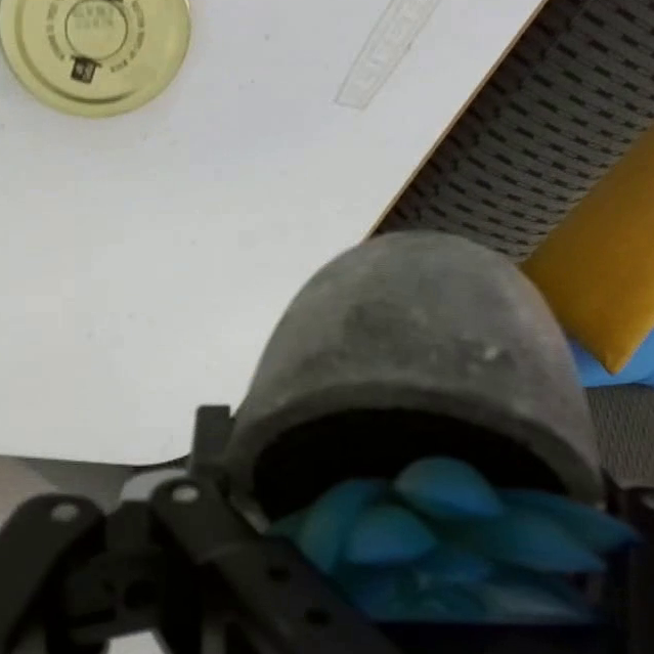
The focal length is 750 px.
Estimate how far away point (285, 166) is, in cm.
32.5
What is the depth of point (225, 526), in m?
0.109
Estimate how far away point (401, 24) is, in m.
0.287
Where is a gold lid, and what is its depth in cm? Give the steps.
Location: (95, 37)
Edge pixels: (3, 50), (185, 50)
Size in pixels = 185 - 3 = 182 px
Actual size ~ 6.3 cm
Distance = focal length * actual size / size in pixels = 750 * 6.3 / 182 = 26.0 cm
